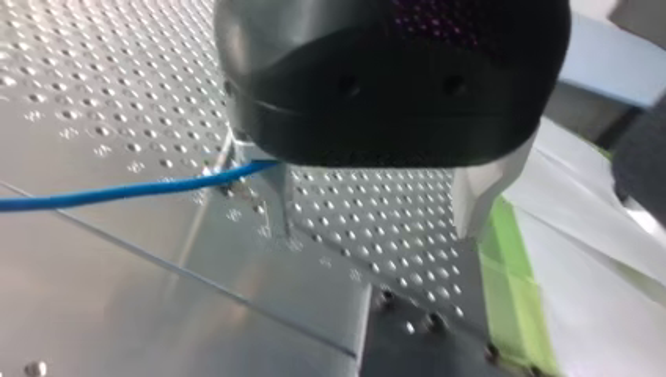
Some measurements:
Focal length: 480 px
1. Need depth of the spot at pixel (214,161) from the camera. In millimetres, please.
307 millimetres.
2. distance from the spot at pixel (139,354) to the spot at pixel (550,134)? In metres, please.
0.760 metres.
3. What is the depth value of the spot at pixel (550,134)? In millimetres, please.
792 millimetres.
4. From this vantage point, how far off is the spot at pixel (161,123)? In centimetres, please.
31.1 centimetres.
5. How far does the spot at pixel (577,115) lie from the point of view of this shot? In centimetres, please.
89.1 centimetres.
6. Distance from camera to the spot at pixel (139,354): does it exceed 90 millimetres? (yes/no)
Yes.
